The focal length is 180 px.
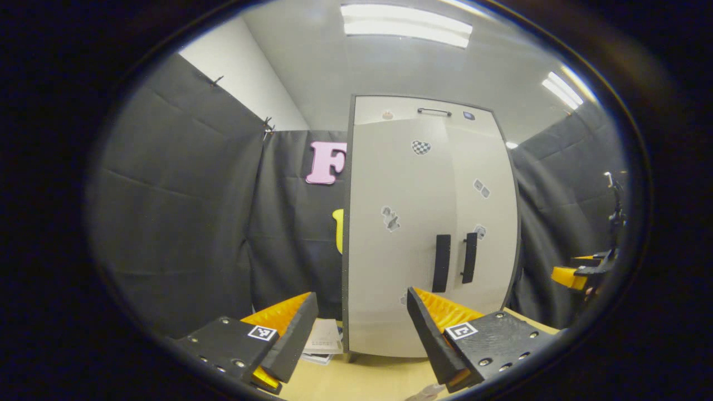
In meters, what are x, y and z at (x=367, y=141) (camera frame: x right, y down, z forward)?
(0.032, -0.205, 0.481)

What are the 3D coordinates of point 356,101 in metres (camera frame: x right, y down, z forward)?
(0.000, -0.420, 0.541)

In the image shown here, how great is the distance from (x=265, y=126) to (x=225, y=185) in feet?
2.15

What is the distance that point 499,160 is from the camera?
1.375ft

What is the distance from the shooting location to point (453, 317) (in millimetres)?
76

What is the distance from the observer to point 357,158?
1.593 ft

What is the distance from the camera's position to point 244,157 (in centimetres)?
92.3

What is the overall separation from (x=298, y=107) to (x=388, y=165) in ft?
7.98

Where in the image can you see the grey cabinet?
(429, 223)

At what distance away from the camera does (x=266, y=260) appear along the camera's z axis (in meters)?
0.88

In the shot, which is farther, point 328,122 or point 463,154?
point 328,122

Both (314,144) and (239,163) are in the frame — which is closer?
(239,163)

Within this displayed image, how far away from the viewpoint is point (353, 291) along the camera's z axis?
0.43 m

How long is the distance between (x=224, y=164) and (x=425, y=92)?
7.749 ft

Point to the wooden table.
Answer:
(356, 381)

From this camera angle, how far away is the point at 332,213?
101.7cm

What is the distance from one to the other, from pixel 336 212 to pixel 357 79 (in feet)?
6.08

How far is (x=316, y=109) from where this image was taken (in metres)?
2.24

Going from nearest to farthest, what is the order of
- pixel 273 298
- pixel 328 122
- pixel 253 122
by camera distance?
pixel 273 298
pixel 253 122
pixel 328 122
